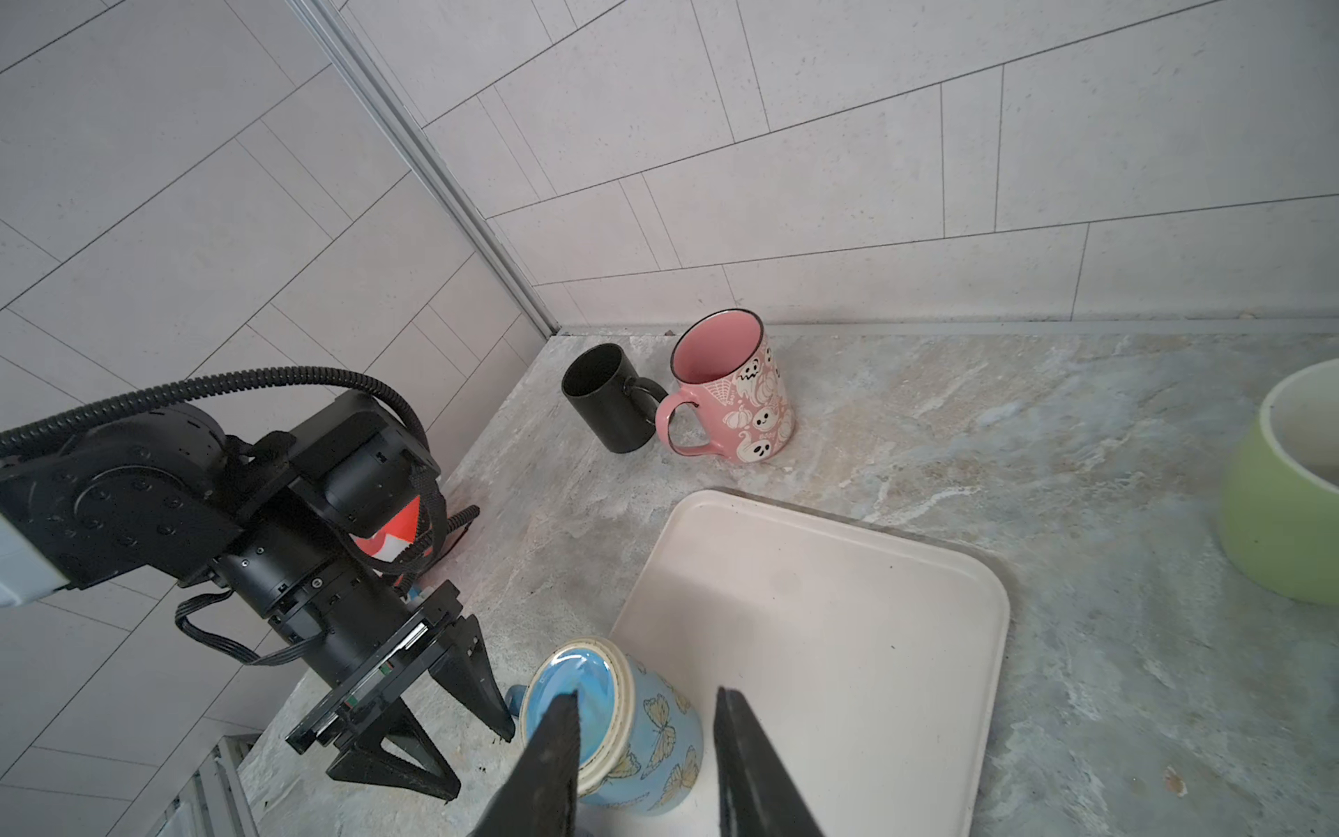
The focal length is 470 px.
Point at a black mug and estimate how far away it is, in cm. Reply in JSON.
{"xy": [616, 399], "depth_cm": 51.7}
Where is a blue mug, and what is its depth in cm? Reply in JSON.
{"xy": [639, 719], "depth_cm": 27.9}
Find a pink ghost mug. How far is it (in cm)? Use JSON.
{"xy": [746, 402], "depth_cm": 41.4}
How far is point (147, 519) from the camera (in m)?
0.231
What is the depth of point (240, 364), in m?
0.593
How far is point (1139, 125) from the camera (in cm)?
31.4
